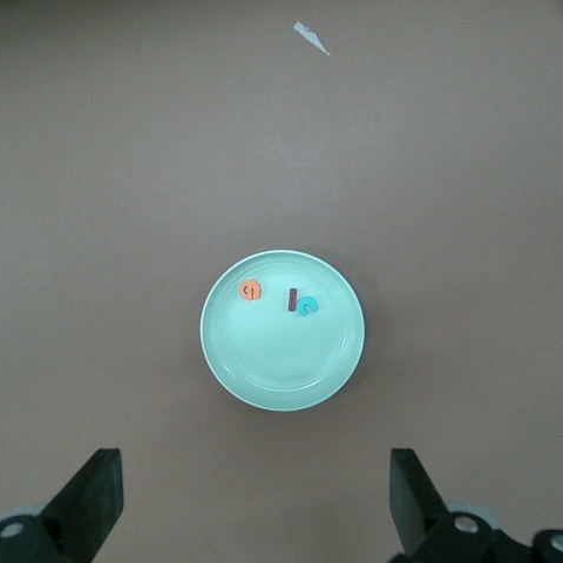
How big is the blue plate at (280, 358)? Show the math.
Actual span ≈ 19.5 cm
Opposite edges: (225, 273), (339, 387)
Span in the image = sqrt((339 - 225)^2 + (387 - 273)^2) = 161 px
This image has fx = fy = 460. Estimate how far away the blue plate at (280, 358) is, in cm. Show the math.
Distance from the camera = focal length * actual span / span in the image = 460 * 19.5 / 161 = 55.7 cm
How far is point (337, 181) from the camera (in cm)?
54.4
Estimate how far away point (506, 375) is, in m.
0.567
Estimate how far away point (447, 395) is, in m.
0.573
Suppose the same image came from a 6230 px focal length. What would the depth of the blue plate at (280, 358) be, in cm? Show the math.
Distance from the camera = focal length * actual span / span in the image = 6230 * 19.5 / 161 = 754.6 cm
